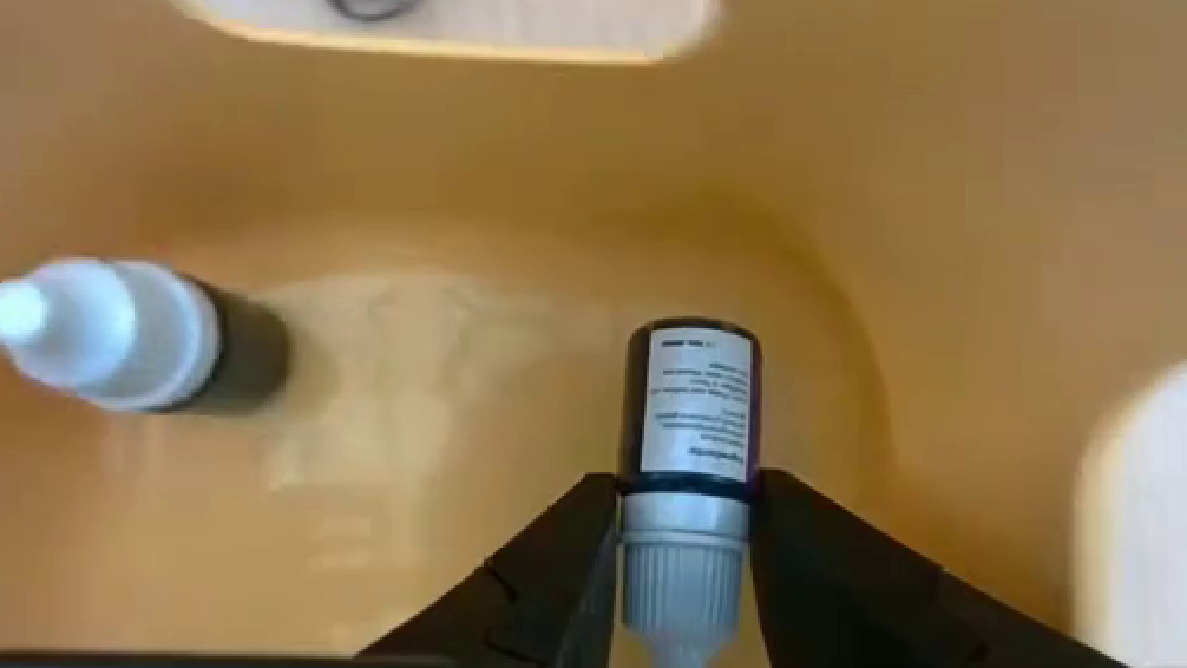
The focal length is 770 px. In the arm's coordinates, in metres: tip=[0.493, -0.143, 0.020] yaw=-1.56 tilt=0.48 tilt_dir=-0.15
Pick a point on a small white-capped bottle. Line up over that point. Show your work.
Small white-capped bottle: pixel (119, 331)
Spot straight below the gripper: (665, 509)
Offset right in the picture: about -0.066 m
Offset up in the picture: about 0.021 m
Picture right, in the arm's axes = (cos(yaw), sin(yaw)) = (cos(-1.56), sin(-1.56)) = (0.011, -1.000)
Picture up, in the arm's axes = (-sin(yaw), cos(yaw)) = (1.000, 0.011)
Move = offset right * picture right + offset up * picture up = -0.066 * (0.011, -1.000) + 0.021 * (1.000, 0.011) = (0.020, 0.066) m
Goal = tip + move = (0.493, -0.143) + (0.020, 0.066) = (0.513, -0.077) m
Distance to move = sqrt(0.020^2 + 0.066^2) = 0.069 m
Already lined up (within 0.02 m)? 0.069 >= 0.02, so no
